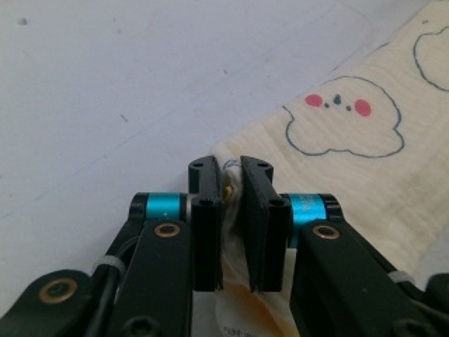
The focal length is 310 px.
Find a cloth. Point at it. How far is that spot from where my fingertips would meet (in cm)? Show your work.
Where the fingertips would meet: pixel (224, 188), depth ≈ 11.4 cm
Cloth: pixel (380, 141), depth ≈ 11.4 cm
Ahead = object depth − fingertip depth = 11.4 − 11.4 = 0.0 cm
Right of the fingertips ≈ 5.9 cm
Down from the fingertips ≈ -1.8 cm
Straight-line distance = √(ahead² + right² + down²) = √(0.0² + 5.9² + (-1.8)²) = 6.2 cm
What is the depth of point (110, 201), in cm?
12.6
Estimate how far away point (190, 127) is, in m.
0.150
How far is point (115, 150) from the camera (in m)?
0.139
